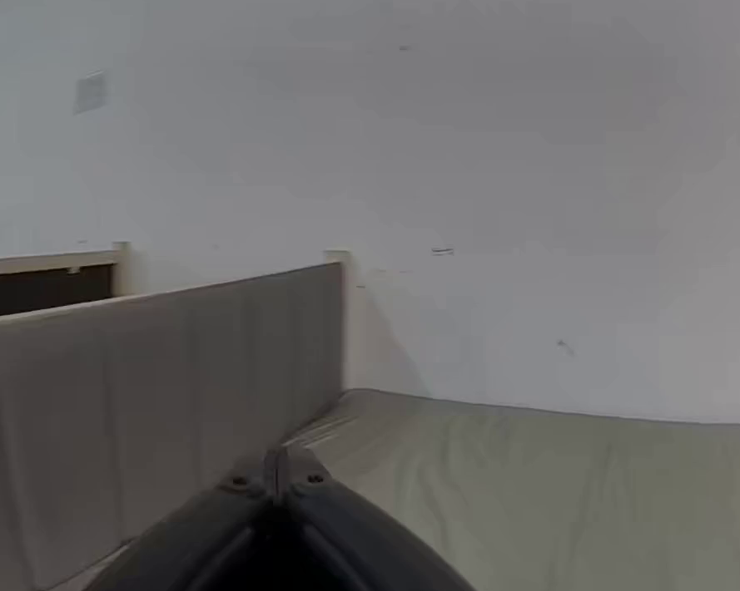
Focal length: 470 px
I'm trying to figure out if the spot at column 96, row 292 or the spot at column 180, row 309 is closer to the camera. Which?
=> spot at column 180, row 309
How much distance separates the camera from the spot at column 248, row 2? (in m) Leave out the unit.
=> 1.29
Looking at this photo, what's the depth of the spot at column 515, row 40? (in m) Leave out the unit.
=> 1.08
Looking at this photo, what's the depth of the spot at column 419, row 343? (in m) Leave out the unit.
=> 1.29
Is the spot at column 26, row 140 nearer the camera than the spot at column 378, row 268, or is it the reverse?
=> spot at column 378, row 268
